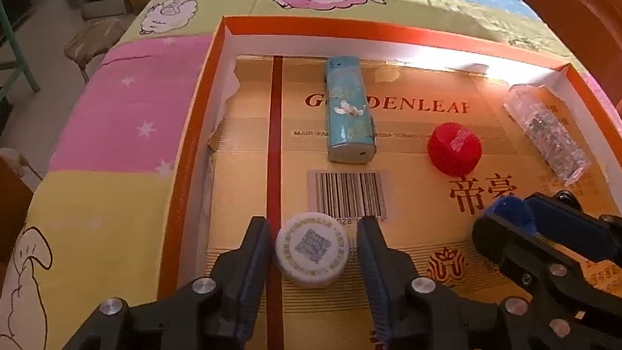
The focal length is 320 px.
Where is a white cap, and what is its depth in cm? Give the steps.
Location: (312, 242)
Opposite edges: (275, 249), (349, 249)
Apparent size = 349 - 275 = 74 px
True size ≈ 2.7 cm
Distance = focal length * true size / apparent size = 320 * 2.7 / 74 = 11.7 cm
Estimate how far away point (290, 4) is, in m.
0.271
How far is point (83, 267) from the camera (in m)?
0.106
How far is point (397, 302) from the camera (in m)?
0.073
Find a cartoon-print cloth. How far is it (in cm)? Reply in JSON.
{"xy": [89, 242], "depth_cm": 11.4}
